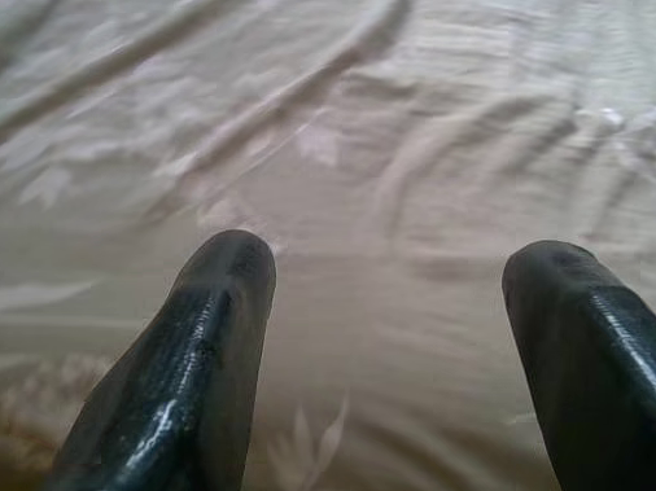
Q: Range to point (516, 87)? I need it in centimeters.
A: about 42.4 centimeters
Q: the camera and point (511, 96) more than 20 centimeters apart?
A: yes
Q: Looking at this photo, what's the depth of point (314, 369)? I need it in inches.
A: about 12.3 inches
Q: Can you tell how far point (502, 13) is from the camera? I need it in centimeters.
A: about 46.8 centimeters
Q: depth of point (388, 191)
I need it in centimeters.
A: about 37.0 centimeters
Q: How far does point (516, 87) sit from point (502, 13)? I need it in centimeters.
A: about 9.2 centimeters
